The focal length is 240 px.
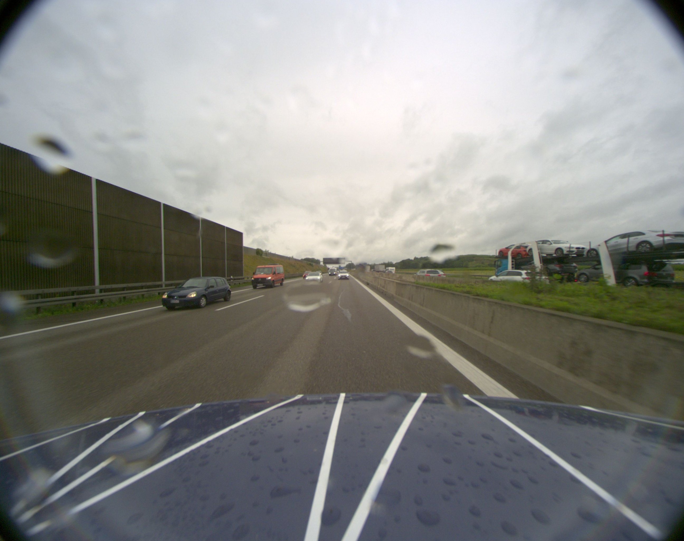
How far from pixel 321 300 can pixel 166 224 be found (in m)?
15.0

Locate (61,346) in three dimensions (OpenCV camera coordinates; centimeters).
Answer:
(-712, 184, 606)

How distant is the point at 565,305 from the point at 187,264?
81.6ft

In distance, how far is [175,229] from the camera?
787 inches

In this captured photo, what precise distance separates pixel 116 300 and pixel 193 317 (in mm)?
9938

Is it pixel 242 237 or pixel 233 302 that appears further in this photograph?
pixel 242 237

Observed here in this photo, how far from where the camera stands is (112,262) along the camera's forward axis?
14554mm

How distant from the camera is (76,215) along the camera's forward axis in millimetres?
12644

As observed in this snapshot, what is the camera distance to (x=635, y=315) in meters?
3.55

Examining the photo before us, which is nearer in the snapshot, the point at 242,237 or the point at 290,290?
the point at 290,290

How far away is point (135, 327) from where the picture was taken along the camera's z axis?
7.93 m

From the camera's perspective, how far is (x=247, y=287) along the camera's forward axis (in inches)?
1048

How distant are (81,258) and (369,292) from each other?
650 inches

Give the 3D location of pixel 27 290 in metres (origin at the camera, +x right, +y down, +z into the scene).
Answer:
(-13.98, 0.78, 10.64)

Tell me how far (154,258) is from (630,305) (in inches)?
918

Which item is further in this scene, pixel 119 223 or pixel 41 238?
pixel 119 223

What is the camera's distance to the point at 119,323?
8.59m

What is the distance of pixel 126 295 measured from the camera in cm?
1403

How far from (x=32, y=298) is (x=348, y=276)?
114ft

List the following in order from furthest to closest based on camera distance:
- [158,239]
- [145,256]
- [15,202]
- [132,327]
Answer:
1. [158,239]
2. [145,256]
3. [15,202]
4. [132,327]

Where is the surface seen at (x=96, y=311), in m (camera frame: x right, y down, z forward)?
(-12.33, 1.93, 12.02)

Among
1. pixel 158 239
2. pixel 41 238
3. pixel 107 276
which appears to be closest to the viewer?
pixel 41 238

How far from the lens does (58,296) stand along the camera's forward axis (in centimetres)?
1179
